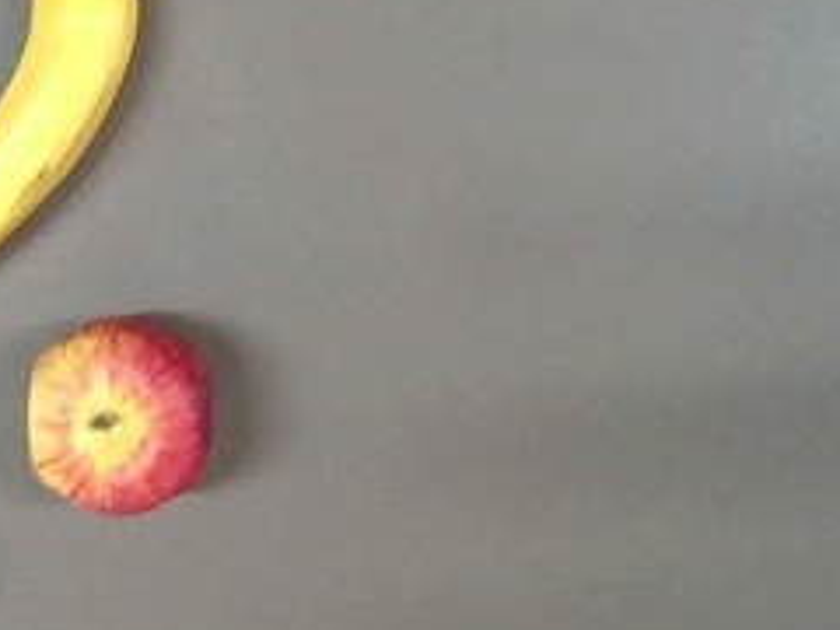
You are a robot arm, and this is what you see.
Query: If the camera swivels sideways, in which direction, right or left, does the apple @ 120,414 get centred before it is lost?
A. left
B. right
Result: A.
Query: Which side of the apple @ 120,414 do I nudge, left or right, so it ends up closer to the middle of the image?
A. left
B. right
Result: A.
